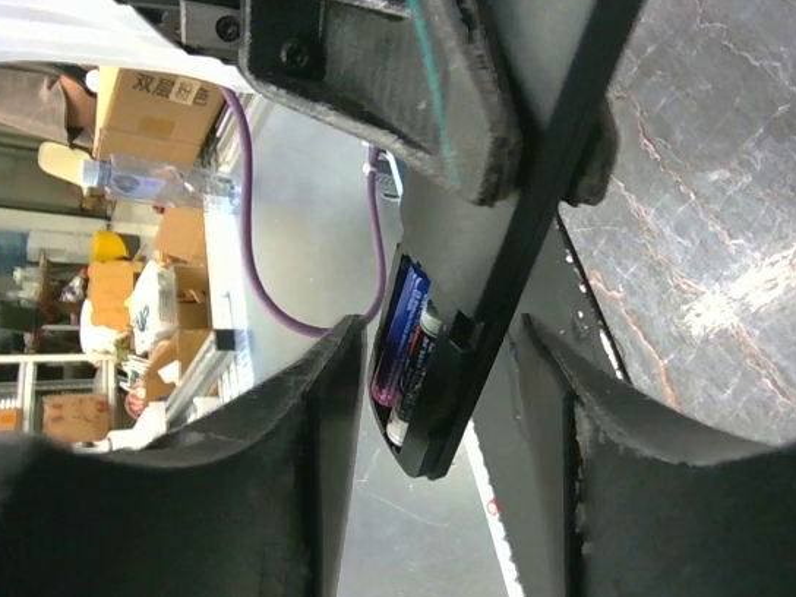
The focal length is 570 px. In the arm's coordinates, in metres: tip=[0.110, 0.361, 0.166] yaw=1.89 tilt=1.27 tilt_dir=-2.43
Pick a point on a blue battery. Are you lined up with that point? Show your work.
Blue battery: pixel (397, 343)
Spot straight below the gripper: (439, 325)
Gap right in the picture ≈ 0.008 m, ignoring height (the point only appears left of the landing spot because of the viewpoint)
Gap up in the picture ≈ -0.006 m
Picture right, in the arm's axes = (cos(yaw), sin(yaw)) = (cos(1.89), sin(1.89)) = (-0.314, 0.949)
Picture up, in the arm's axes = (-sin(yaw), cos(yaw)) = (-0.949, -0.314)
Move = gap right × picture right + gap up × picture up = 0.008 × (-0.314, 0.949) + (-0.006) × (-0.949, -0.314) = (0.003, 0.009) m
New position = tip + move = (0.110, 0.361) + (0.003, 0.009) = (0.113, 0.370) m
Length of the move = √(0.003² + 0.009²) = 0.009 m
Lined up (within 0.02 m)? 0.009 < 0.02, so yes
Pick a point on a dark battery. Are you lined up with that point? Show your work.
Dark battery: pixel (429, 324)
Spot straight below the gripper: (439, 325)
Gap right in the picture ≈ 0.023 m
Gap up in the picture ≈ -0.002 m
Picture right, in the arm's axes = (cos(yaw), sin(yaw)) = (cos(1.89), sin(1.89)) = (-0.314, 0.949)
Picture up, in the arm's axes = (-sin(yaw), cos(yaw)) = (-0.949, -0.314)
Move = gap right × picture right + gap up × picture up = 0.023 × (-0.314, 0.949) + (-0.002) × (-0.949, -0.314) = (-0.005, 0.022) m
New position = tip + move = (0.110, 0.361) + (-0.005, 0.022) = (0.105, 0.383) m
Length of the move = √((-0.005)² + 0.022²) = 0.023 m
Lined up (within 0.02 m)? 0.023 ≥ 0.02, so no
